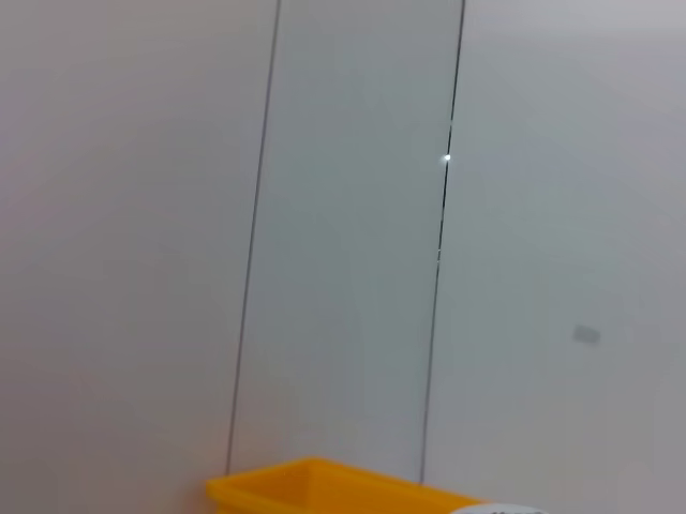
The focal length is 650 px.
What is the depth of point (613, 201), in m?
0.788
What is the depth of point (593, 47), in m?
0.809
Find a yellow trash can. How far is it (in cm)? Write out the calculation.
Position in the image: (322, 482)
Edge pixels: (206, 486), (428, 486)
Size in pixels = 428 - 206 = 222 px
True size ≈ 18.5 cm
Depth = focal length * true size / size in pixels = 650 * 18.5 / 222 = 54.2 cm
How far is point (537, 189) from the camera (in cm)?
82.7
